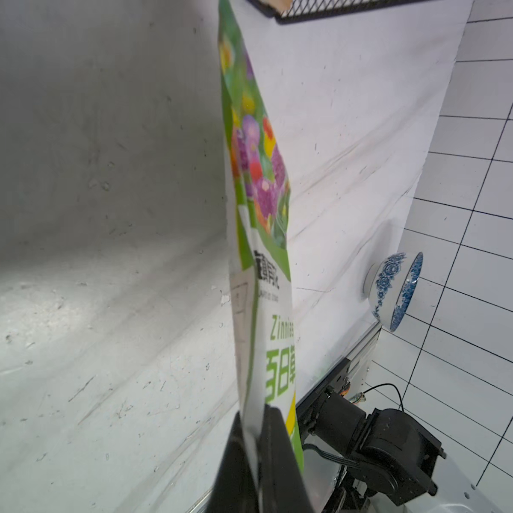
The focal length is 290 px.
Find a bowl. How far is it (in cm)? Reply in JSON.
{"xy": [394, 290], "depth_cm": 42.3}
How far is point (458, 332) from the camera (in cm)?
58.6
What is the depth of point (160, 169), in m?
0.126
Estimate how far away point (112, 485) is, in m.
0.170
